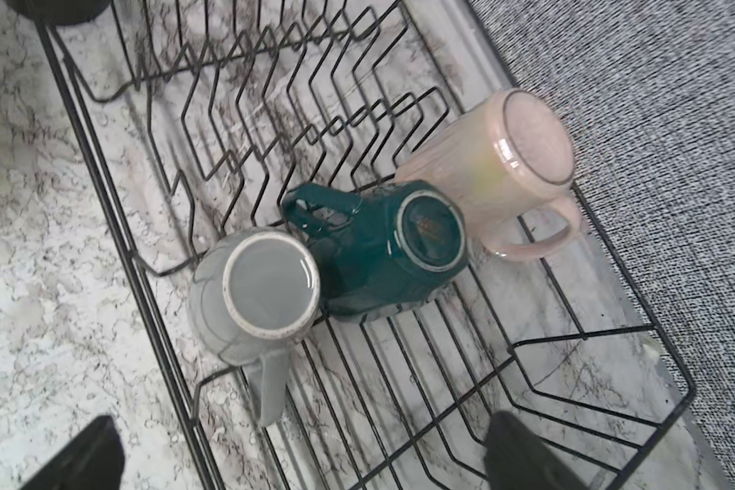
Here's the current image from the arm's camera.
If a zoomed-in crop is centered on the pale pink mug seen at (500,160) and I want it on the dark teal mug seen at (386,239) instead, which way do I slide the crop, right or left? left
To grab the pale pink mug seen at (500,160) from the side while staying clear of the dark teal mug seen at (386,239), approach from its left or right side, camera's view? right
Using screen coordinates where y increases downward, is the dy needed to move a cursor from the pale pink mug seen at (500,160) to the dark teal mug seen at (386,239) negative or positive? positive
